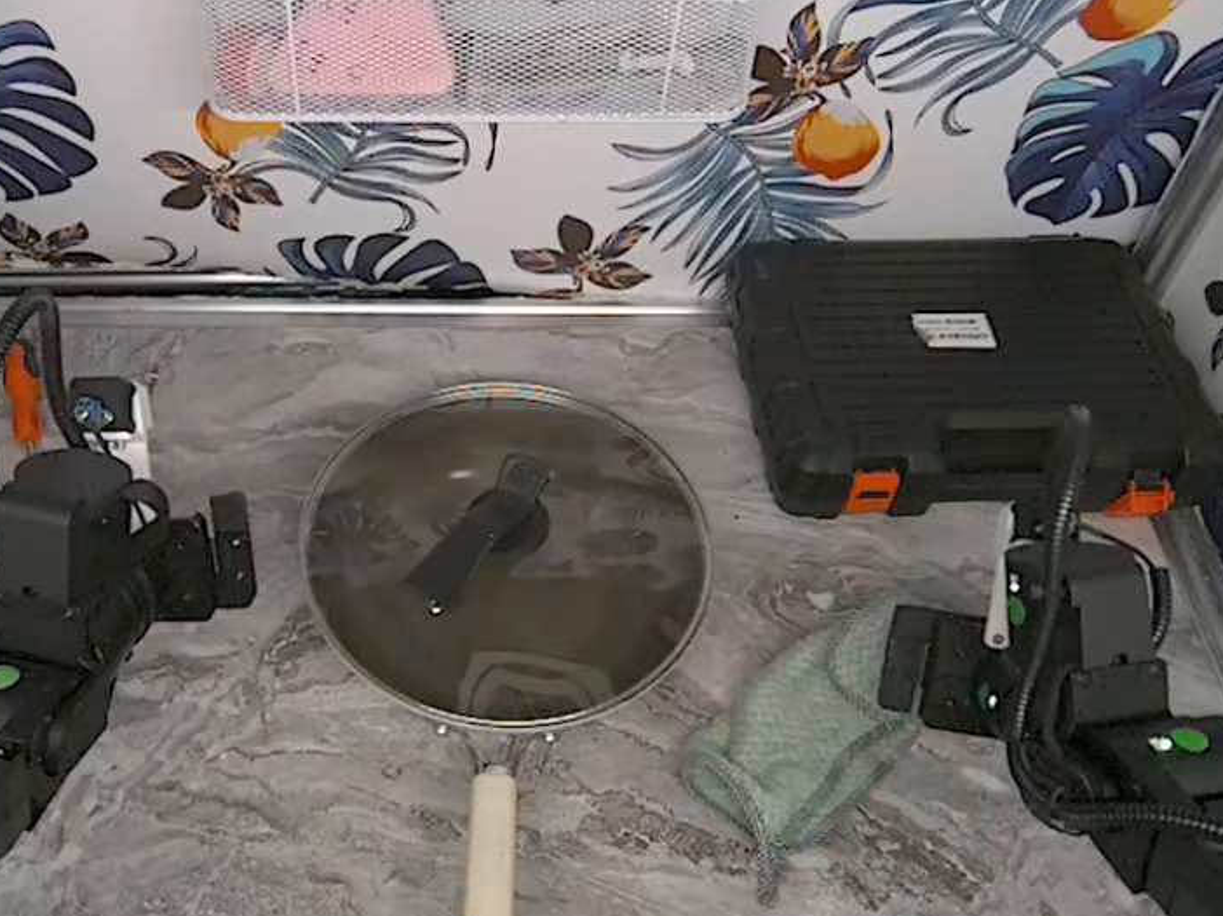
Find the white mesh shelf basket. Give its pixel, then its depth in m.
(528, 6), 1.032 m
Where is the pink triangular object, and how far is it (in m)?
(373, 9), 0.942 m
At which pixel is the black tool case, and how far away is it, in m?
(997, 373), 1.114 m
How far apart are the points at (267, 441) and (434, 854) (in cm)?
40.7
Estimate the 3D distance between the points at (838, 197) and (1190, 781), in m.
0.711
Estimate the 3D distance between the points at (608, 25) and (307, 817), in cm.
61.8
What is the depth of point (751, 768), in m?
0.928
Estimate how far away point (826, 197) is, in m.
1.182
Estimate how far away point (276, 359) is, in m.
1.218
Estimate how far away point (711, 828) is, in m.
0.922
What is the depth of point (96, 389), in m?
0.718
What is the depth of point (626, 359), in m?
1.206
